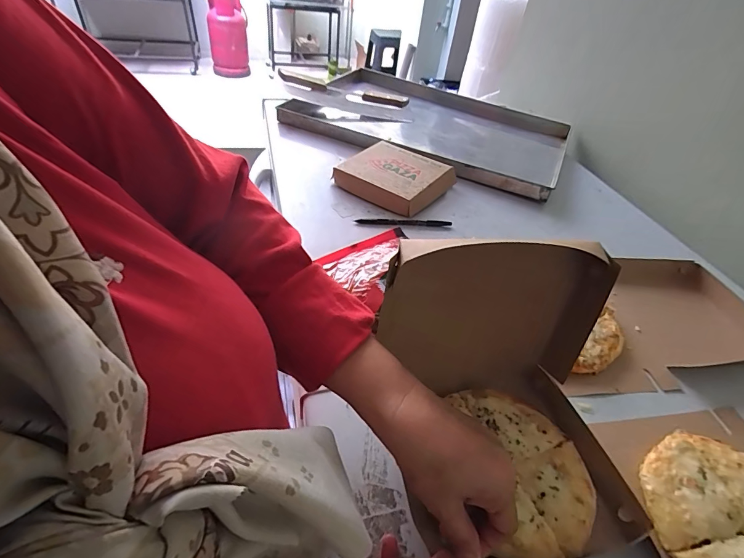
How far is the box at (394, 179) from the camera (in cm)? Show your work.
Edges: (342, 161), (440, 197)
Actual size ~ 18.3 cm
Size in pixels = sqrt((440 - 342)**2 + (197 - 161)**2) = 104 px
Focal length ~ 390 px
Depth = focal length * actual size / size in pixels = 390 * 18.3 / 104 = 68.6 cm
